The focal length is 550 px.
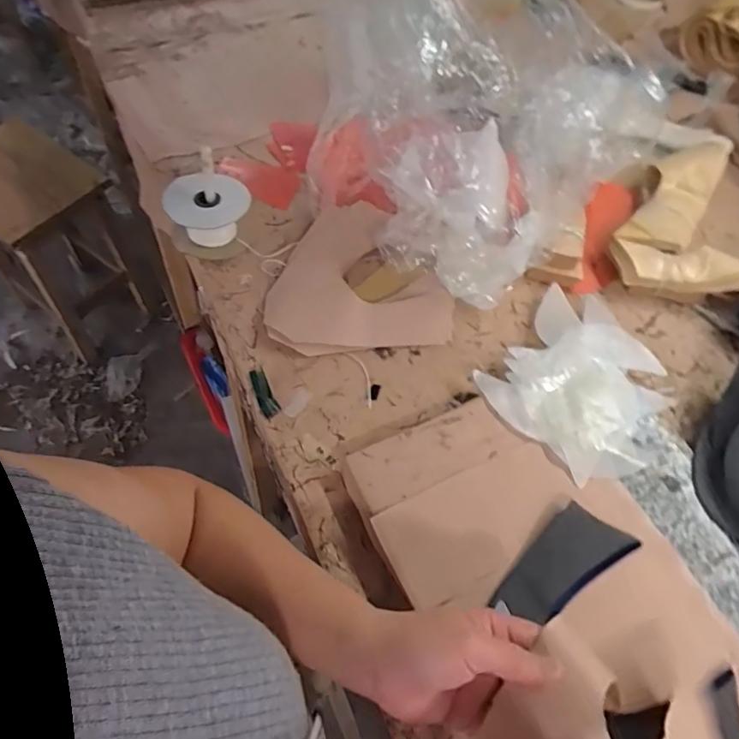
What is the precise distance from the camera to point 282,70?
2.837ft

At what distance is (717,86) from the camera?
811 mm

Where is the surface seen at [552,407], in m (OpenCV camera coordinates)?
(0.171, 0.036, 0.526)

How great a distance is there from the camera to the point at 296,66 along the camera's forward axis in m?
0.86

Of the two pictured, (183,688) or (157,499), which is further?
(157,499)

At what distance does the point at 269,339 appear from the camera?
1.833 ft

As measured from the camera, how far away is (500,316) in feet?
2.00

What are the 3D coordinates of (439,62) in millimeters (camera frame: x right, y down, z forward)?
(61, -271, 494)

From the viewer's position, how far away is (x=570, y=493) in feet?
1.59

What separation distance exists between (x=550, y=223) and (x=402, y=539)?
1.144 feet

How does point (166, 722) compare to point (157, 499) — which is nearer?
point (166, 722)

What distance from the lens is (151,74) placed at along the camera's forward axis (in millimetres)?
760

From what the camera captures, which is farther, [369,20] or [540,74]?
[369,20]

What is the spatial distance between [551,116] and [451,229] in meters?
0.13

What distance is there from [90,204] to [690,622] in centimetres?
115.3

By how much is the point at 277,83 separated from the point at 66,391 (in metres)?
0.89

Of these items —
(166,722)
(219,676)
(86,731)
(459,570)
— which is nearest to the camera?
(86,731)

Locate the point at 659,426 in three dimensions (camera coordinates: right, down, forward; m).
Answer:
(0.275, 0.054, 0.537)

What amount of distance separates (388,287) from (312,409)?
168mm

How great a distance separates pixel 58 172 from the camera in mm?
1057

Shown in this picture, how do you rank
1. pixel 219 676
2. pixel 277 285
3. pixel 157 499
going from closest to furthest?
1. pixel 219 676
2. pixel 157 499
3. pixel 277 285

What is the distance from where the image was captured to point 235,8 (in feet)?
2.81

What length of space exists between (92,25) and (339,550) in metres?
0.85
